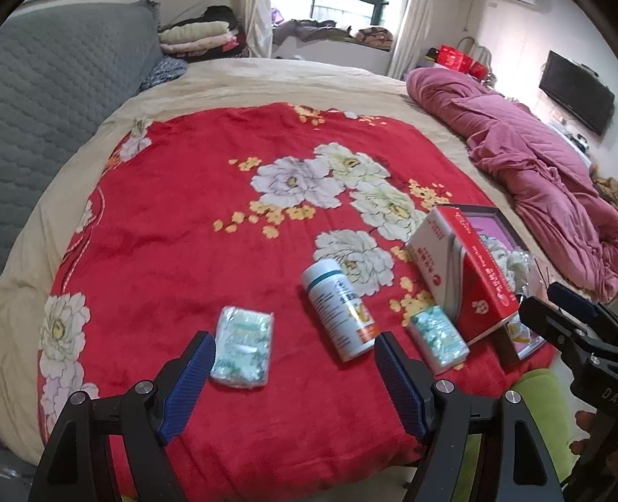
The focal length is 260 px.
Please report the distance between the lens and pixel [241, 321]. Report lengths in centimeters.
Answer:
24.0
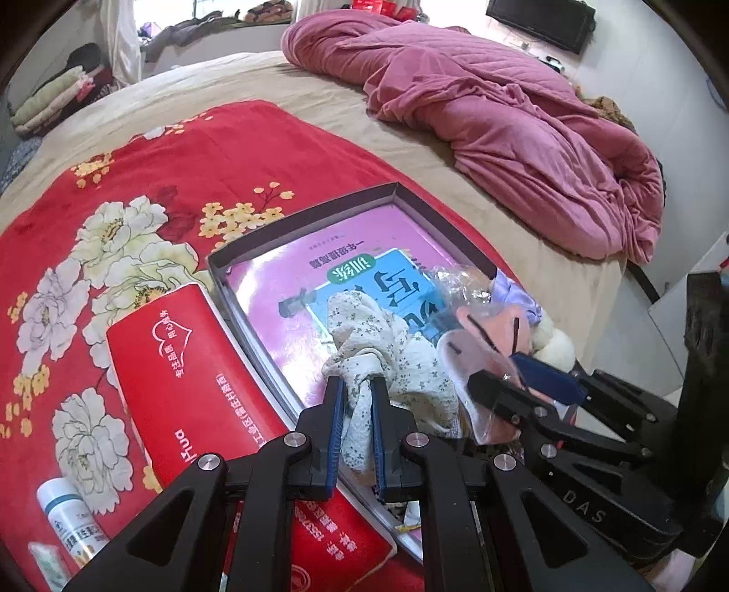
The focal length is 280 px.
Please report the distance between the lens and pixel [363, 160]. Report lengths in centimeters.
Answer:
36.5
